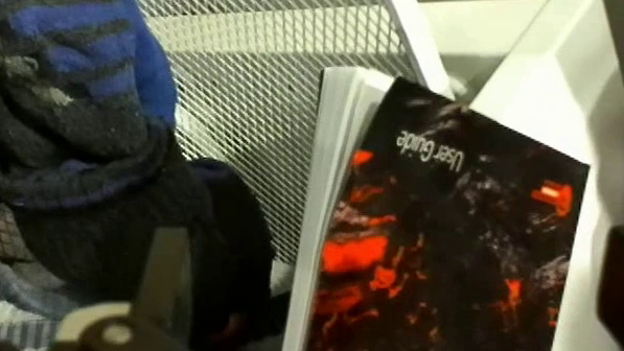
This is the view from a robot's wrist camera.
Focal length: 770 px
[request] What's the depth of point column 68, row 118 in this frame? [cm]
[reply] 26.7 cm.
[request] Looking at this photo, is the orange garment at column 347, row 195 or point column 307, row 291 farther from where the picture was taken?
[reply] There isn't an orange garment in this view.
[request] How far does point column 39, row 312 sit from point column 194, row 219? [cm]
[reply] 7.6 cm.
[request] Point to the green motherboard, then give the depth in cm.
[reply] I can't see the green motherboard here.
[request] Give a pixel on the book, and its distance along the optical axis in cm.
[reply] column 455, row 248, 24.1 cm
